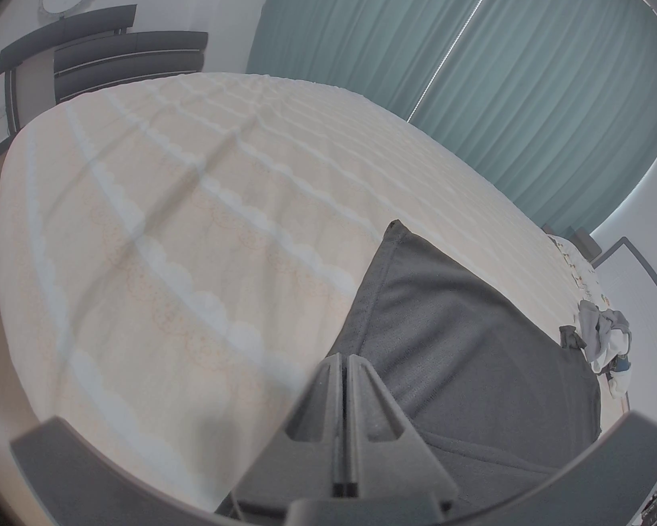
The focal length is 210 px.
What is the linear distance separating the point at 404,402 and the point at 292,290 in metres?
0.101

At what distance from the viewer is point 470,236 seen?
0.299m

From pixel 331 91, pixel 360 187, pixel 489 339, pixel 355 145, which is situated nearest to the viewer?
pixel 489 339

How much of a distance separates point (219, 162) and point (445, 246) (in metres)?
0.282

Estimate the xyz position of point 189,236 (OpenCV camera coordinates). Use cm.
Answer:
(-9.8, -1.8, 13.1)

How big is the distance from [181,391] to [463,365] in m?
0.186

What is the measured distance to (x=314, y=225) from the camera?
0.596ft

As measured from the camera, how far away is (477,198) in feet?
1.568

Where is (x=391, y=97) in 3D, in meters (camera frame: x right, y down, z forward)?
(0.417, -1.132, 1.135)

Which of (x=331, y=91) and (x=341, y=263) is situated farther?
(x=331, y=91)

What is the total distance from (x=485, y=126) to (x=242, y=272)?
5.275 ft

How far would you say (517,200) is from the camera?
1.115 metres

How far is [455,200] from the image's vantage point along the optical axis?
0.380 meters

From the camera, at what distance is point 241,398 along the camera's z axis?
0.300 feet

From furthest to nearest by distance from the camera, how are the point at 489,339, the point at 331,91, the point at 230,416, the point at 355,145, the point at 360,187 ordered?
1. the point at 331,91
2. the point at 355,145
3. the point at 360,187
4. the point at 489,339
5. the point at 230,416

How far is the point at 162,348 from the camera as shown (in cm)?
8.9

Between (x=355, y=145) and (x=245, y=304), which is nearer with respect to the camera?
(x=245, y=304)

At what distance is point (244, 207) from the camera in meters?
0.165

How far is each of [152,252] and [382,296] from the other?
16.4cm

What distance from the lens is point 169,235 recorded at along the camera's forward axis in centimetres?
12.5

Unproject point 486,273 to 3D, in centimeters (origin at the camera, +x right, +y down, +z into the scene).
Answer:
(22.6, 1.7, 25.1)

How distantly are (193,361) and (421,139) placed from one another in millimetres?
945

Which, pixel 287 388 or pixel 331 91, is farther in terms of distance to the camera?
pixel 331 91
